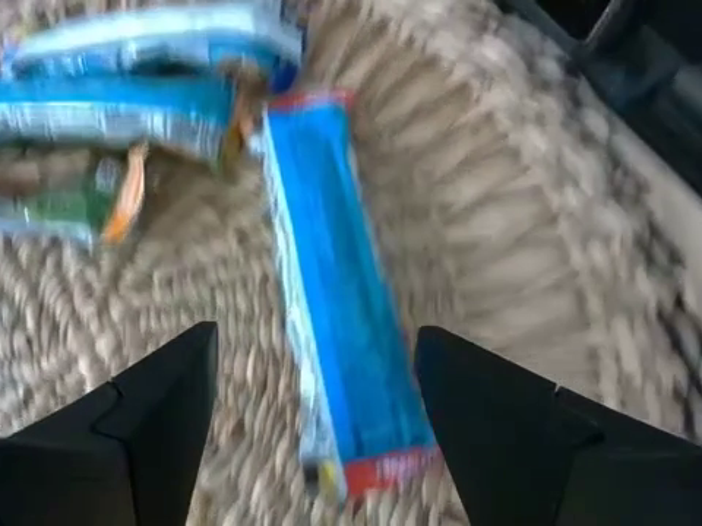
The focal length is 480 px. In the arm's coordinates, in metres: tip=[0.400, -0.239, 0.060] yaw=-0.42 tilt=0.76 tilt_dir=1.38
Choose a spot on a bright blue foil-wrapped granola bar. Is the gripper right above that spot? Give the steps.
Bright blue foil-wrapped granola bar: at (342, 298)
Spot straight below the gripper: (339, 367)
Error right in the image ≈ 0.002 m
Error up in the image ≈ 0.020 m
Image right, in the arm's axes = (cos(yaw), sin(yaw)) = (cos(-0.42), sin(-0.42)) = (0.913, -0.408)
Image up, in the arm's axes = (-sin(yaw), cos(yaw)) = (0.408, 0.913)
Move = error right × image right + error up × image up = 0.002 × (0.913, -0.408) + 0.020 × (0.408, 0.913) = (0.010, 0.017) m
New position = tip + move = (0.400, -0.239) + (0.010, 0.017) = (0.410, -0.222) m
Distance to move = √(0.010² + 0.017²) = 0.01972 m
Lined up (within 0.02 m)? 0.01972 < 0.02, so yes
